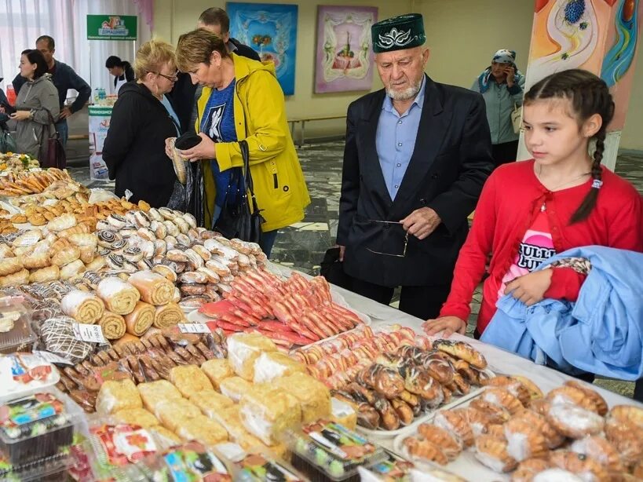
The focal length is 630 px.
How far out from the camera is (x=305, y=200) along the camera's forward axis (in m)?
3.85

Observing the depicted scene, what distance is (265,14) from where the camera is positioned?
11.8 meters

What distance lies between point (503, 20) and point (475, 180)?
11.6 m

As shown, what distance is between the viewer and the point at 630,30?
4703 mm

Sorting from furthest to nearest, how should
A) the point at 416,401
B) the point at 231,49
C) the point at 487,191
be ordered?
the point at 231,49 → the point at 487,191 → the point at 416,401

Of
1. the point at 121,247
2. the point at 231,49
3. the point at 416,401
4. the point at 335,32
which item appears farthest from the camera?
the point at 335,32

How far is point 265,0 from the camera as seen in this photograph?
11.8m

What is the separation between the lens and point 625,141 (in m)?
13.5

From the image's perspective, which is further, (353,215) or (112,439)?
(353,215)

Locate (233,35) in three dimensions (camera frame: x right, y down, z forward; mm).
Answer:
(-1617, -3774, 11539)

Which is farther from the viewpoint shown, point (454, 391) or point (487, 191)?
point (487, 191)

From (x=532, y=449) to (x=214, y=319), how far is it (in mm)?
1296

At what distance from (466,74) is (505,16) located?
1479mm

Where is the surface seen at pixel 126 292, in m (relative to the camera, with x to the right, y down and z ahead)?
(-0.67, 0.18, 2.17)

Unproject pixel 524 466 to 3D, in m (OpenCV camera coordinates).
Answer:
(0.43, 0.48, 1.34)

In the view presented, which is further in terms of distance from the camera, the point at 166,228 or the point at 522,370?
the point at 166,228

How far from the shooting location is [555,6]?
15.7 feet

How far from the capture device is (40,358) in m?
1.63

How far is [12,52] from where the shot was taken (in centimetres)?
885

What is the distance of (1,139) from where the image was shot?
714cm

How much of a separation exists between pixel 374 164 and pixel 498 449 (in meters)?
1.64

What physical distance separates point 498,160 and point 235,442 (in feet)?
20.3

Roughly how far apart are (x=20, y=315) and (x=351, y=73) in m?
12.5
